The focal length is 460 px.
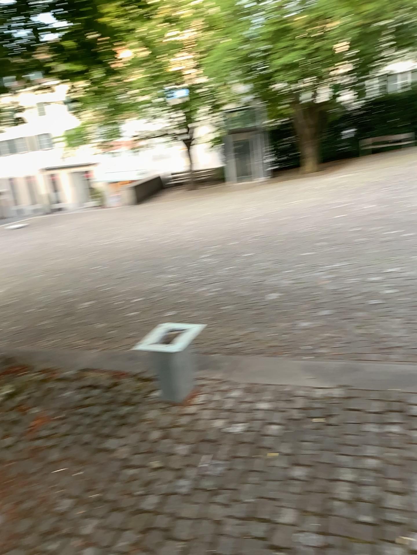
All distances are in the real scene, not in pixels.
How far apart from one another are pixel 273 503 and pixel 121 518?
67 centimetres

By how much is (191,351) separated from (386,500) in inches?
53.8

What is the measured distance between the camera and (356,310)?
14.1 ft

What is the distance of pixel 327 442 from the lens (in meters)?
2.31

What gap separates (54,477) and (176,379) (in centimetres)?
85

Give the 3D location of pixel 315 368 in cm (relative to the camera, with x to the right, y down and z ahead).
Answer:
(71, 62, 310)

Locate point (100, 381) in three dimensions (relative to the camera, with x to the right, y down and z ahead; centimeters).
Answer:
(-76, 73, 319)

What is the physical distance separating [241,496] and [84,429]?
1.08 m

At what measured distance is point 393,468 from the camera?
2.08 metres

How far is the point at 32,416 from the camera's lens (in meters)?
2.86

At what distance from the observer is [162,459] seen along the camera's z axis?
2363mm

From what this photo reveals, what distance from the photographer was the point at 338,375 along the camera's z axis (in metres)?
2.94

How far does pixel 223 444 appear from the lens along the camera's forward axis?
242cm

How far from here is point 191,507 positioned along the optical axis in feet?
6.64

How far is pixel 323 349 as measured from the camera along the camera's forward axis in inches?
142

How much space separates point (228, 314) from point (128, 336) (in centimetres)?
107

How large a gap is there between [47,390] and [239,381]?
4.23ft

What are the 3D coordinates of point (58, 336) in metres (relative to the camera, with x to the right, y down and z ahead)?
(-1.56, 0.62, 4.80)
